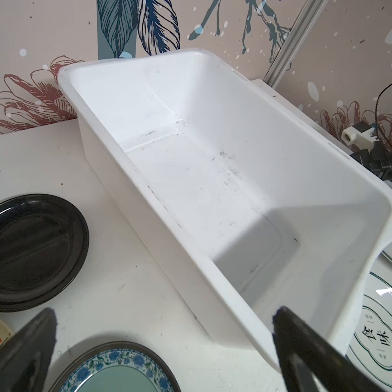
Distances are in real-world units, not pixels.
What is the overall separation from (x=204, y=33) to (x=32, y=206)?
52.6 centimetres

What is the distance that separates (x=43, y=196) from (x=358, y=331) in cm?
51.6

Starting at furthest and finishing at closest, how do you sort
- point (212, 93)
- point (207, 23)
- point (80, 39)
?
point (207, 23) → point (212, 93) → point (80, 39)

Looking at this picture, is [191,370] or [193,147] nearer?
[191,370]

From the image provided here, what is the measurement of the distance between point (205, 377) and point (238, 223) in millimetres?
224

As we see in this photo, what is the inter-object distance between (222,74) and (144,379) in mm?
465

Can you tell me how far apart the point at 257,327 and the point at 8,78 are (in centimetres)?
47.0

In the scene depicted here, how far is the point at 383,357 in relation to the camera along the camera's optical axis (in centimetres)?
37.3

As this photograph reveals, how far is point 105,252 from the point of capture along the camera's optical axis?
12.11 inches

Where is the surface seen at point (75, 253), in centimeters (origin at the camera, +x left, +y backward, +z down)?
(16.2, -27.7, 7.2)

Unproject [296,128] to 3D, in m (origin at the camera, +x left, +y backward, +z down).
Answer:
(-0.162, -0.391, -0.106)

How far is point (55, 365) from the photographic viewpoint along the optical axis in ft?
0.73

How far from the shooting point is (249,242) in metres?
0.40

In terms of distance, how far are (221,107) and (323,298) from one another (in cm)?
35.0

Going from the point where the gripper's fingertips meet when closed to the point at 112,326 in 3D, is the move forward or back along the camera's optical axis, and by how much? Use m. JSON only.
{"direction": "forward", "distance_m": 0.169}

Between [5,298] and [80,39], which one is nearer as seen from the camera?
[5,298]

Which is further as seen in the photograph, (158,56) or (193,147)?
(193,147)

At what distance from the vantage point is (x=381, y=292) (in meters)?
0.44

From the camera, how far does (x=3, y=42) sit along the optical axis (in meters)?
0.29

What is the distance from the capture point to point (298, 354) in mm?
87

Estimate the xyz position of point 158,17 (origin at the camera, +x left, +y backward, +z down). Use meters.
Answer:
(0.078, -0.431, -0.338)

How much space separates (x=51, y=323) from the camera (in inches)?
3.29

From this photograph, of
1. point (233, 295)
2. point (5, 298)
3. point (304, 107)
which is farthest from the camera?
point (304, 107)

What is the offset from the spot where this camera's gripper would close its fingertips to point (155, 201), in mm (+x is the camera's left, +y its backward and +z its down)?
(24, -112, -44)

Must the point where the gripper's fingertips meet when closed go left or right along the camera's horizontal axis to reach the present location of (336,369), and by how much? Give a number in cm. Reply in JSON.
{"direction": "right", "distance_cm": 5.4}

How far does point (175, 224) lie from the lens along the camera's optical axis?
0.20m

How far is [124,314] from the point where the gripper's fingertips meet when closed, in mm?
218
